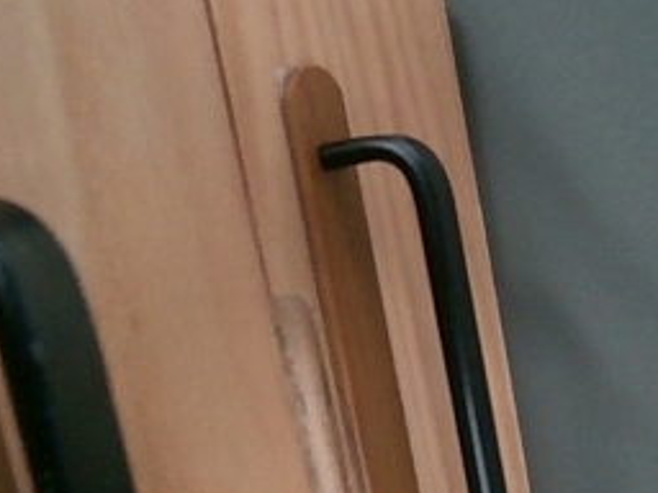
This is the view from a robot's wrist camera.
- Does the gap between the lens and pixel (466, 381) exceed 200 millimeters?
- yes
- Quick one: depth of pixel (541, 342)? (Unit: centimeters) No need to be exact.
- about 39 centimeters
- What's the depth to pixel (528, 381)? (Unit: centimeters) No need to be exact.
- about 39 centimeters
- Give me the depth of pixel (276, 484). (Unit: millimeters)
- about 230 millimeters
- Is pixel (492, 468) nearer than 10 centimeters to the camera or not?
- no
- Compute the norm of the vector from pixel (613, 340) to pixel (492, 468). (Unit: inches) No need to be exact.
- about 5 inches
